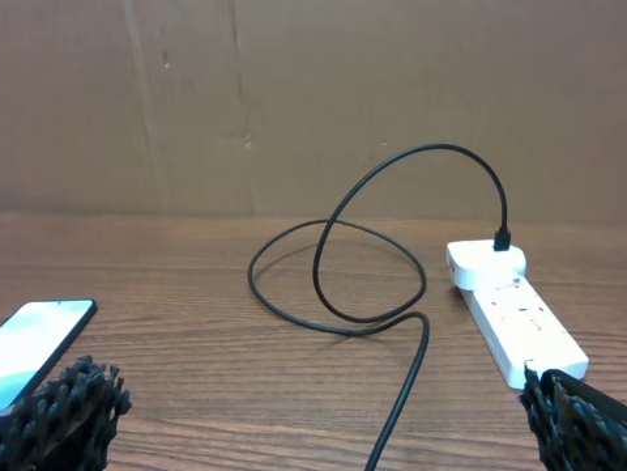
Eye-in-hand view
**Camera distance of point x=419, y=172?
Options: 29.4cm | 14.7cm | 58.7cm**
58.7cm

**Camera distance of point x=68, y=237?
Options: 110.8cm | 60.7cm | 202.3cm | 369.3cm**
60.7cm

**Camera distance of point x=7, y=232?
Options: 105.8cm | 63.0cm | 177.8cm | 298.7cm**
63.0cm

